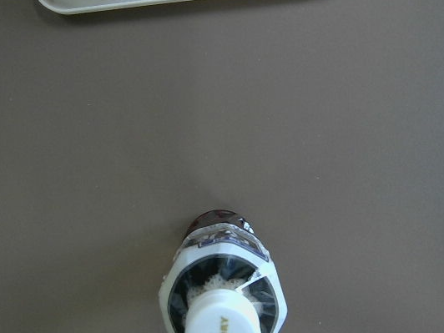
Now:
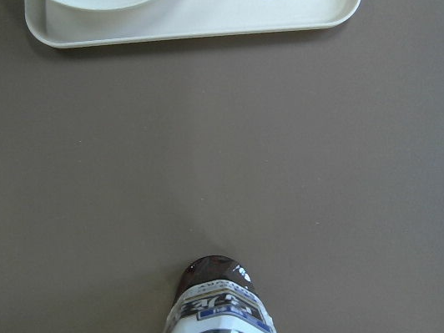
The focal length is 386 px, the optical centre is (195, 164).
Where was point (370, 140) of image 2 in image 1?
[369, 96]
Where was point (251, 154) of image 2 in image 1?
[253, 113]
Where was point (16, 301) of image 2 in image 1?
[33, 256]
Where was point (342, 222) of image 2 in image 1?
[341, 176]
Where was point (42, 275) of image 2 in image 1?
[57, 232]
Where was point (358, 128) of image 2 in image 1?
[357, 85]
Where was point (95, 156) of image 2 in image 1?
[103, 118]
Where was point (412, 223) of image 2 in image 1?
[410, 176]
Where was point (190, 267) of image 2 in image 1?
[196, 221]
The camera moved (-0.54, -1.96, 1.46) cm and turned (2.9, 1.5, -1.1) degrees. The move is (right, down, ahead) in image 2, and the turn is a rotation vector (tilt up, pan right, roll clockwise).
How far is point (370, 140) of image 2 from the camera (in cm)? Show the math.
In image 1: (369, 96)
Lens distortion: small
Without the rotation = (369, 96) rotated by (-2.9, -1.5, 1.1) degrees = (357, 120)
Shift in y = 120 − 140 = -20 px
Pixels from centre = 120 − 164 = -44 px
Depth = (focal length × move down − pixels from centre × move ahead) ÷ shift = (386 × (-1.96) − (-44) × 1.46) ÷ (-20) = (-756.56 − (-64.24)) ÷ (-20) = -692.32 ÷ (-20) = 34.6 cm
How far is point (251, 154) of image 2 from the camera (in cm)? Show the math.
In image 1: (253, 113)
Lens distortion: small
Without the rotation = (253, 113) rotated by (-2.9, -1.5, 1.1) degrees = (243, 134)
Shift in y = 134 − 154 = -20 px
Pixels from centre = 134 − 164 = -30 px
Depth = (focal length × move down − pixels from centre × move ahead) ÷ shift = (386 × (-1.96) − (-30) × 1.46) ÷ (-20) = (-756.56 − (-43.8)) ÷ (-20) = -712.76 ÷ (-20) = 35.6 cm
